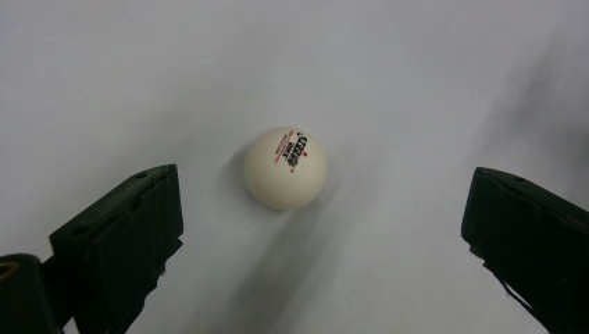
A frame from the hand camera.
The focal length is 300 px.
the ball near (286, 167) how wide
about 3.8 centimeters

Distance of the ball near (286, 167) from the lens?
about 12.8 centimeters

